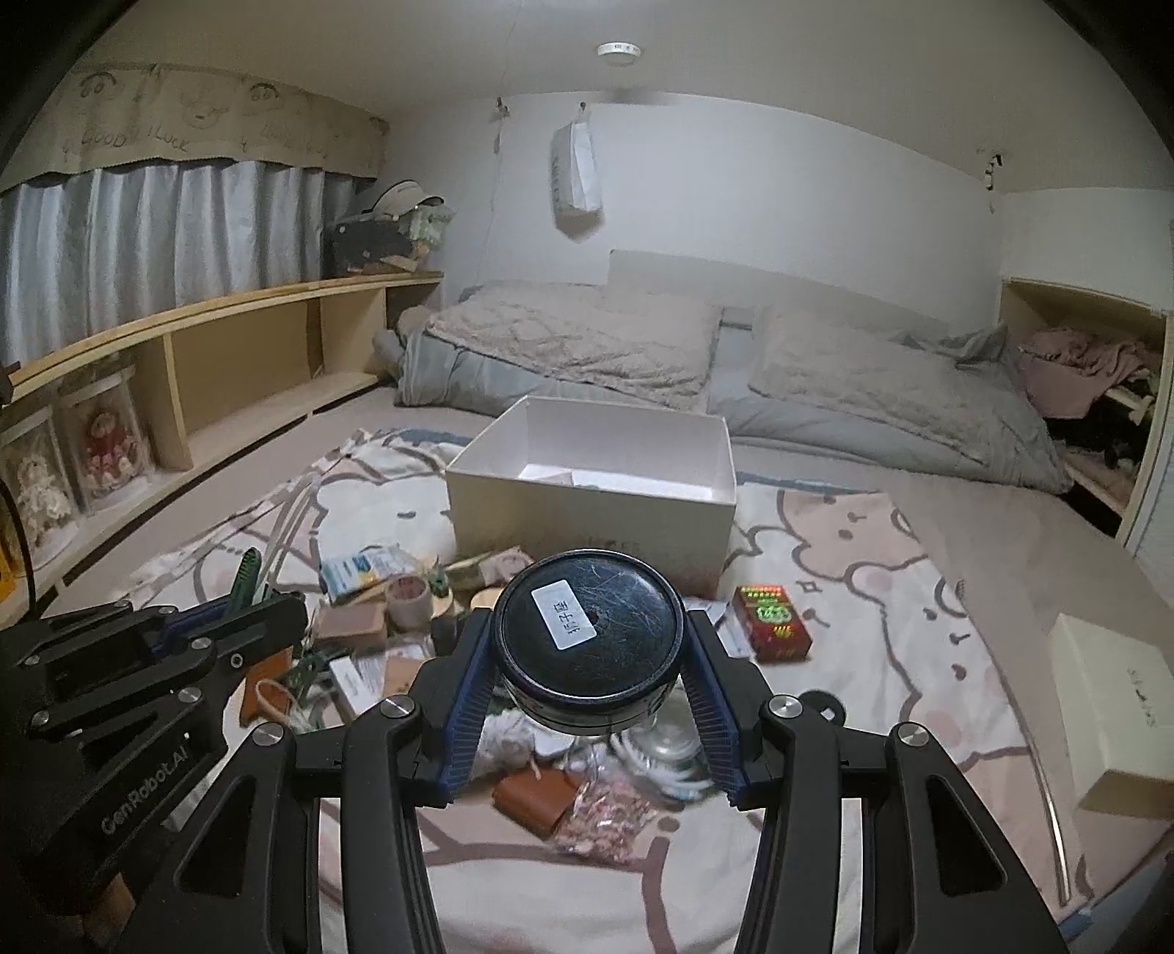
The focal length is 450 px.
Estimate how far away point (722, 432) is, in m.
0.622
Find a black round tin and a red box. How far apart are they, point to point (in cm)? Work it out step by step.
Black round tin: at (593, 687), depth ≈ 9.4 cm
Red box: at (772, 624), depth ≈ 39.4 cm
Difference in the image plane ≈ 18.6 cm
Depth difference = 39.4 − 9.4 = 30.0 cm
Total distance = √(difference in the image plane² + depth difference²) = √(18.6² + 30.0²) = 35.3 cm
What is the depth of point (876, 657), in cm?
37.0
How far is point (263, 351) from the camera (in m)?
0.923
